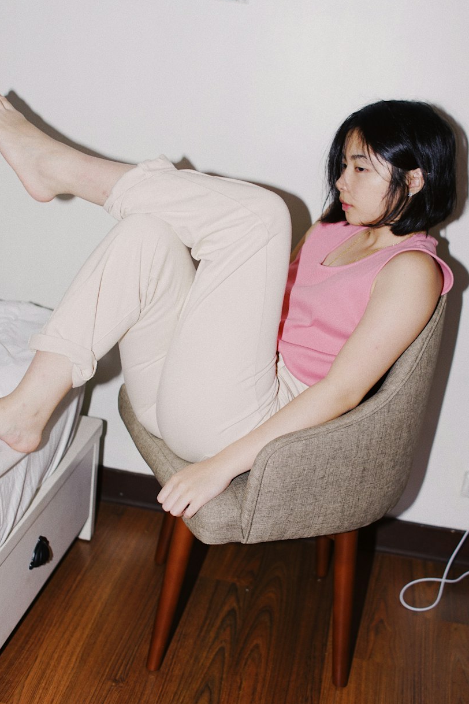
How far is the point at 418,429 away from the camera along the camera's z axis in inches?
56.1

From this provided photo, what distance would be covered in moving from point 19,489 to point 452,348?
3.49 feet

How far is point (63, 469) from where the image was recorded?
5.28 feet

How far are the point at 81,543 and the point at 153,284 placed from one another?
0.86 meters

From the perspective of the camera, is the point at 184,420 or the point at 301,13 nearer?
the point at 184,420

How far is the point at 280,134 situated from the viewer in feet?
5.58

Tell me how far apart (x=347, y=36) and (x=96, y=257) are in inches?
31.2

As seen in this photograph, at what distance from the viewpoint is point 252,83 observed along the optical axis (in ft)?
5.47

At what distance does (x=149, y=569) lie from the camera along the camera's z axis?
70.6 inches

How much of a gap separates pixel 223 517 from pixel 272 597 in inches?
21.2

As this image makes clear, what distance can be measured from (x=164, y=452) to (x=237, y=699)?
51 centimetres

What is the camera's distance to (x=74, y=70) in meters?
1.72

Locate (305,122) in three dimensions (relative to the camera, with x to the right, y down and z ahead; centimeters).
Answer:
(17, -53, 168)

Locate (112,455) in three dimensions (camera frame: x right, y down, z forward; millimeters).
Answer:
(-338, 286, 2043)

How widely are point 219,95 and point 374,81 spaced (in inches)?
13.9

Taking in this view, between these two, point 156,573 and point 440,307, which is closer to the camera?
point 440,307

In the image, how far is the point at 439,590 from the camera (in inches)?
73.2

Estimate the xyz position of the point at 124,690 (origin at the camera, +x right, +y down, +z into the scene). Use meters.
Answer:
(-0.21, 0.66, 1.43)

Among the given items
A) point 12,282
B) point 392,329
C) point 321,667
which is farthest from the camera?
point 12,282

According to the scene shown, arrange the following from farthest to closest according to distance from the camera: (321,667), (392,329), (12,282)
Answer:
(12,282) → (321,667) → (392,329)

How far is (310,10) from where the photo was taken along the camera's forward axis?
160 centimetres

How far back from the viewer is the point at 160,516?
6.61ft
